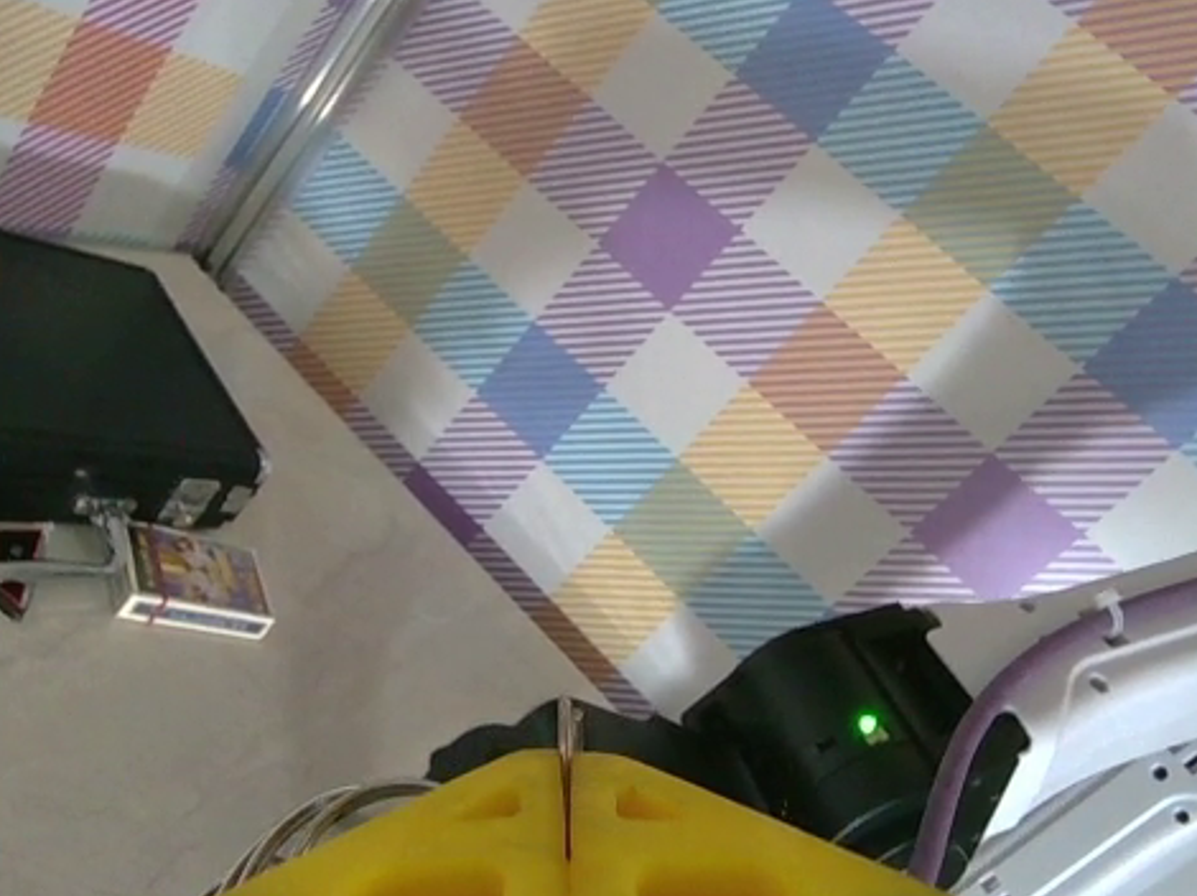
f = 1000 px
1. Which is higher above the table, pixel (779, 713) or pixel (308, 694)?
pixel (779, 713)
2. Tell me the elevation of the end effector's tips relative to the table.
about 33.1cm
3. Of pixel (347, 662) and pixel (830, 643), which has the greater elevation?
pixel (830, 643)
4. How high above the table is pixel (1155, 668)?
about 34.9cm
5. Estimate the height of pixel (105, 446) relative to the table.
about 6.6cm
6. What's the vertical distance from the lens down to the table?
about 38.5cm
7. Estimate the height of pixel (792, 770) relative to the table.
about 25.9cm
